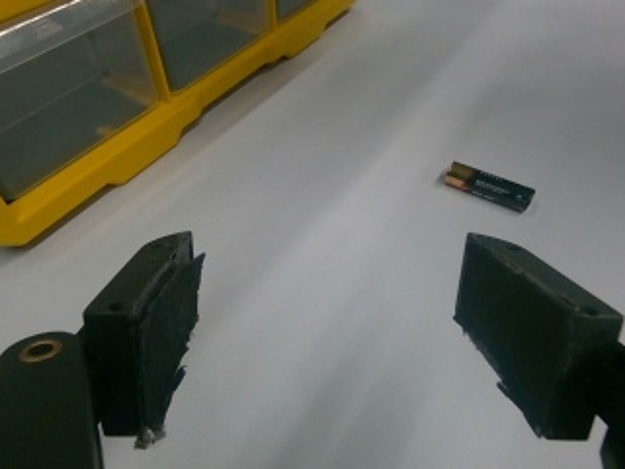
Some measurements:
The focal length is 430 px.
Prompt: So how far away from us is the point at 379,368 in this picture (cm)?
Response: In this image, the depth of the point at 379,368 is roughly 19.6 centimeters.

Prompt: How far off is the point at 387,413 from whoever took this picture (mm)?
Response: The point at 387,413 is at a depth of 183 millimeters.

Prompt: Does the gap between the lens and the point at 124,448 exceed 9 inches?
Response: No

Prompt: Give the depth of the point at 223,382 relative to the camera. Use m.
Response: Along the camera's viewing axis, the point at 223,382 is 0.190 meters out.

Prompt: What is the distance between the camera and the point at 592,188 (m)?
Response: Looking through the camera, the point at 592,188 is about 0.273 meters away.

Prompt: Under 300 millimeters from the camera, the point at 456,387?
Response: Yes

